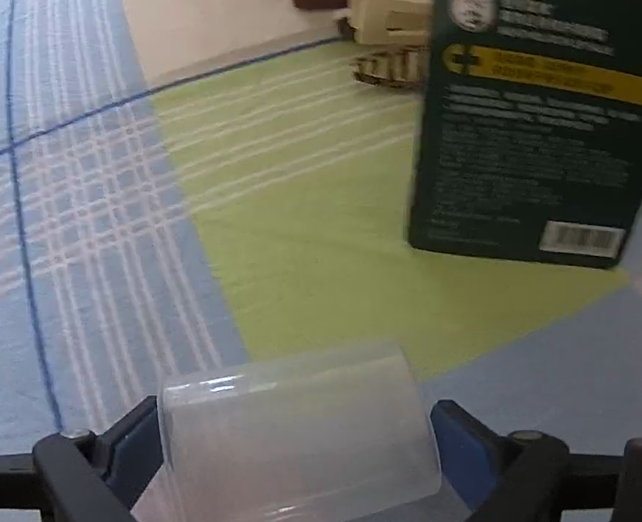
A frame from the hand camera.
Please report the distance between the lens and the spot at pixel (543, 186). 183 millimetres.
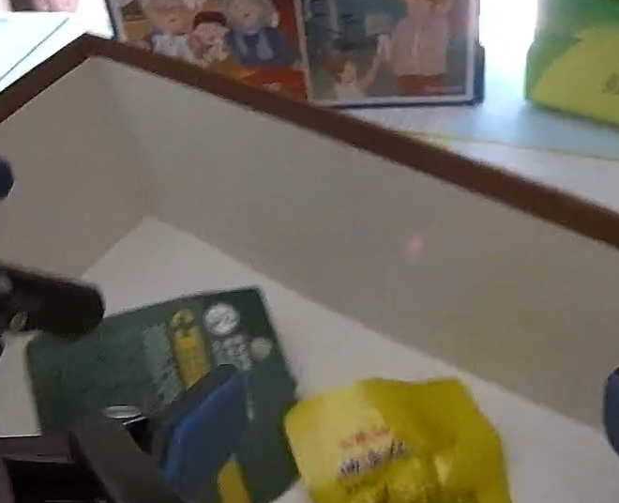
Please report the distance between the lens and the spot at pixel (156, 202). 366 millimetres.
